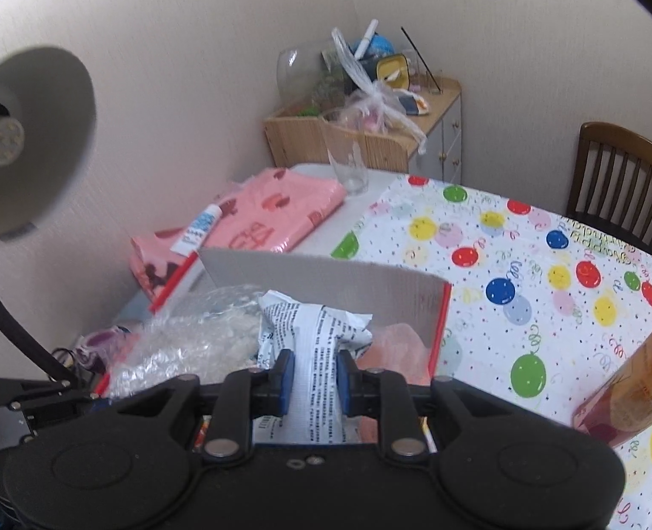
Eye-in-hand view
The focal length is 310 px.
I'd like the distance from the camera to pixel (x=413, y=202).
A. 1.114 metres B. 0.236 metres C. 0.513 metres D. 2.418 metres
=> C.
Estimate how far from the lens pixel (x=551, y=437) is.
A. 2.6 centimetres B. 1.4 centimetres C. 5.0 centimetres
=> C.
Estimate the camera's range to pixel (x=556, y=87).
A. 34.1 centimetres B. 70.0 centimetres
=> B.
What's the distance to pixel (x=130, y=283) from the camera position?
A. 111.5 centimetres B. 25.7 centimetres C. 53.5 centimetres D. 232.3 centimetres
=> C.
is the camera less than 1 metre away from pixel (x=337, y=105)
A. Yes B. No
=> A.
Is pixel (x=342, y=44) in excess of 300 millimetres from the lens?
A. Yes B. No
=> A.
